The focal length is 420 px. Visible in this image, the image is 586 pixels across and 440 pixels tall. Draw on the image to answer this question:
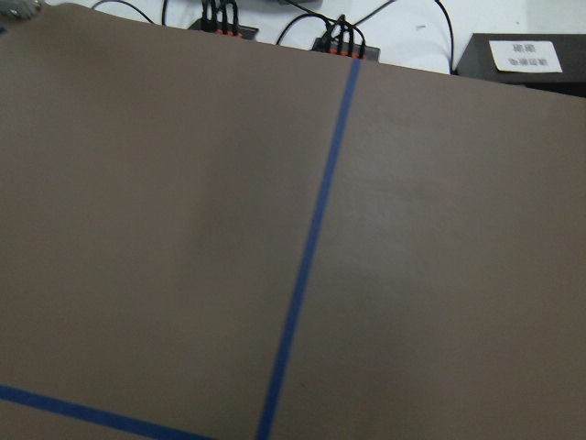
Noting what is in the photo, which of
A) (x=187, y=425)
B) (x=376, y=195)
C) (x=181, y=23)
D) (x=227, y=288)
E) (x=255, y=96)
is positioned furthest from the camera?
(x=181, y=23)

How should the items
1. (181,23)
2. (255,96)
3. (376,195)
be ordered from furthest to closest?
1. (181,23)
2. (255,96)
3. (376,195)

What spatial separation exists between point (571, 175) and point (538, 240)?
0.276 feet

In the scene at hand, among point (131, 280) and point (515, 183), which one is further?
point (515, 183)

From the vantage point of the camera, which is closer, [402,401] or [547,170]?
[402,401]

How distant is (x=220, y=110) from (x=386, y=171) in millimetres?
183

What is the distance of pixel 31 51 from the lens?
0.472 meters

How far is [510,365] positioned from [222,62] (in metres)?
0.406

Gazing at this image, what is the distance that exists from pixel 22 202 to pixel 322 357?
1.020 feet

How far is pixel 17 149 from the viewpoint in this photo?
42.0cm

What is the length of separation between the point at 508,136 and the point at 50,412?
482 millimetres

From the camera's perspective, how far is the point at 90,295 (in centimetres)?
36.2

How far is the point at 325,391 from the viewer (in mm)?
333

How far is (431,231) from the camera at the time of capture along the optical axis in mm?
390

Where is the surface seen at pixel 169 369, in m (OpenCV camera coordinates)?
(-0.099, 0.121, 0.339)

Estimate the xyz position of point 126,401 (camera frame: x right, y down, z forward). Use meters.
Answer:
(-0.130, 0.142, 0.329)

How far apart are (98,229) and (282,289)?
0.582 feet

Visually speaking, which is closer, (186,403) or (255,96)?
(186,403)

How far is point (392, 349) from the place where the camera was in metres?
0.347

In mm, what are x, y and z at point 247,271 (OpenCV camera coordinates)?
(-41, 47, 372)

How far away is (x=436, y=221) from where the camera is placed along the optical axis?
39.4cm

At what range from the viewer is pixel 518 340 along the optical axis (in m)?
0.351

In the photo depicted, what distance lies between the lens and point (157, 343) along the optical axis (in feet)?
1.137
